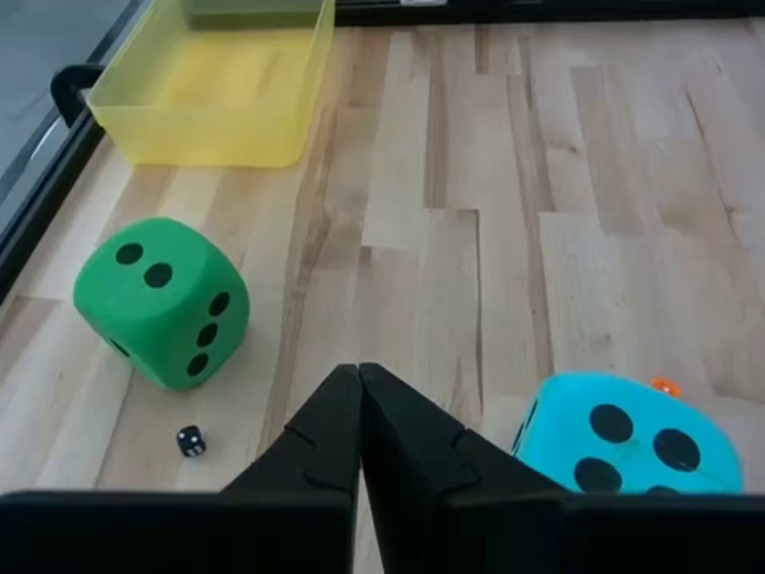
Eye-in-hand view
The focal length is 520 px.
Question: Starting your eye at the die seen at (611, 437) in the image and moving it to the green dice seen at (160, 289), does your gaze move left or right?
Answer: Left

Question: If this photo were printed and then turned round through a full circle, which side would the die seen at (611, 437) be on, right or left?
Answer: Right

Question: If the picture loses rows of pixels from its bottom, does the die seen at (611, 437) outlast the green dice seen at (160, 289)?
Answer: No

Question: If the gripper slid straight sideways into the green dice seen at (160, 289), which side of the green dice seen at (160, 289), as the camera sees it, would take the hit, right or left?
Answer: Right

